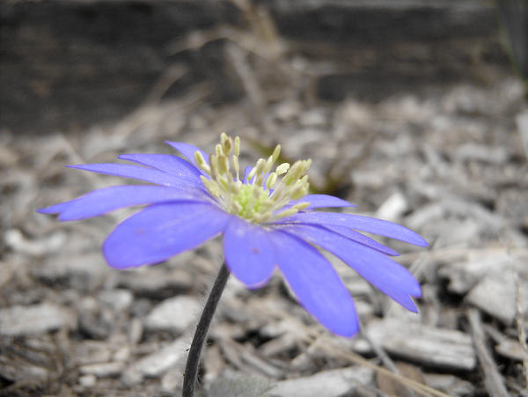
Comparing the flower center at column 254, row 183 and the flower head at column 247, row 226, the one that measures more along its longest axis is the flower head.
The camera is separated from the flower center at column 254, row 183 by 8 cm.
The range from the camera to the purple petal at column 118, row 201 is 7 cm.
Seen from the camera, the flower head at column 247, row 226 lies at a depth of 7 cm.
